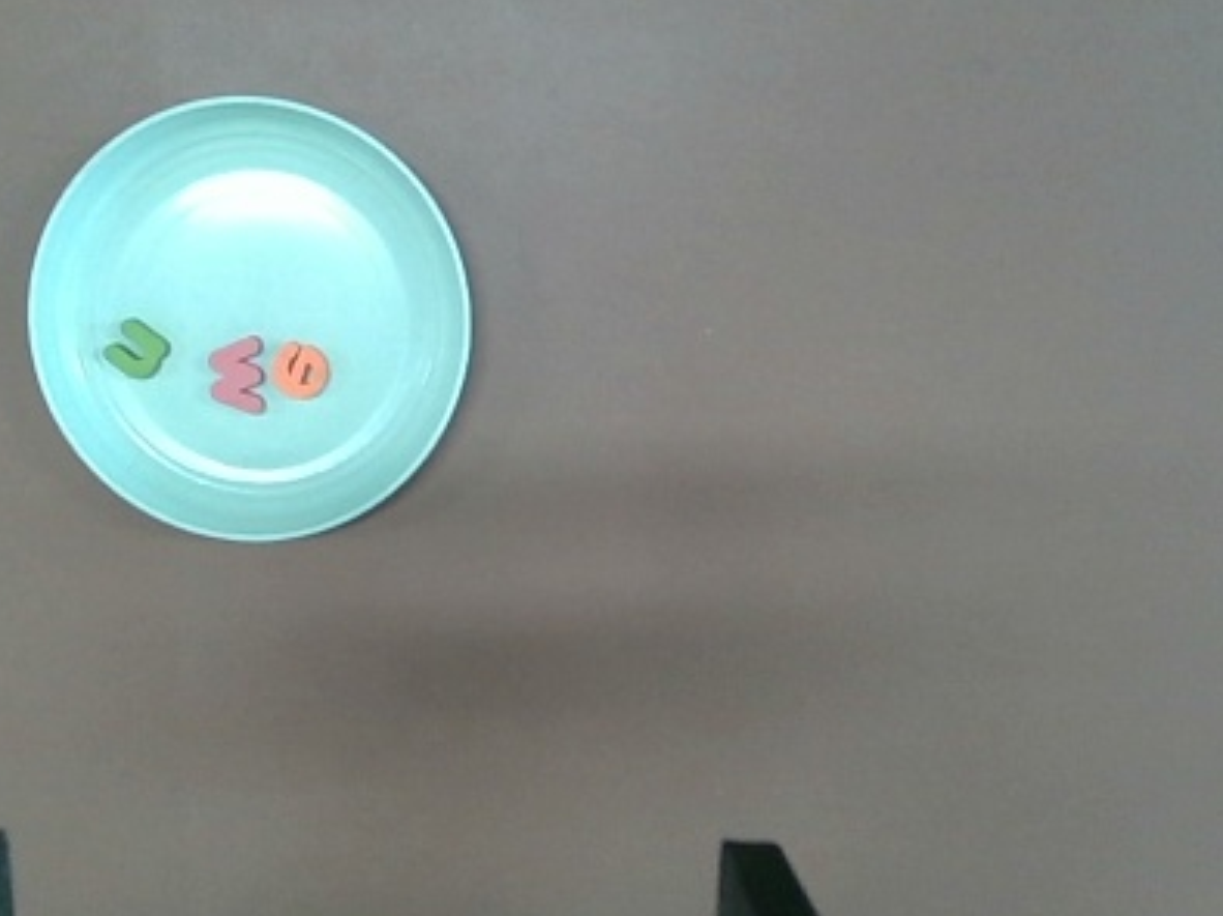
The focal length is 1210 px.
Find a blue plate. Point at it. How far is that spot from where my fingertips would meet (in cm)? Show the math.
Where the fingertips would meet: at (375, 864), depth ≈ 16.4 cm
Blue plate: at (249, 327), depth ≈ 55.7 cm
Ahead = object depth - fingertip depth = 55.7 - 16.4 = 39.3 cm
Right of the fingertips ≈ -8.4 cm
Down from the fingertips ≈ -10.6 cm
Total distance = √(ahead² + right² + down²) = √(39.3² + (-8.4)² + (-10.6)²) = 41.6 cm
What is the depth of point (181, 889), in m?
0.61
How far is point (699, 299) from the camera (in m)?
0.55
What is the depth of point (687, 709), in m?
0.58
